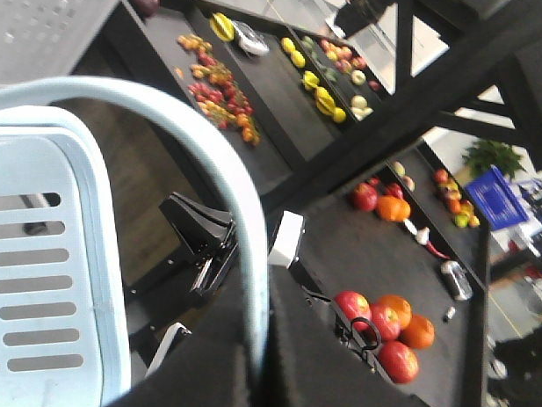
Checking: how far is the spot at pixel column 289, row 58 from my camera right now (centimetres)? 212.1 centimetres
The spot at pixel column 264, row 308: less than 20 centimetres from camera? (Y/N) Y
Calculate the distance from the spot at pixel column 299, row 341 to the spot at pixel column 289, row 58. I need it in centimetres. 217.0 centimetres
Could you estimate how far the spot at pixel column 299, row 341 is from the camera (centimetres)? 8.1 centimetres
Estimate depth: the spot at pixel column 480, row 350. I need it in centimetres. 161.5 centimetres
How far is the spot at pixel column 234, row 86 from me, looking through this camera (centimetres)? 141.9 centimetres
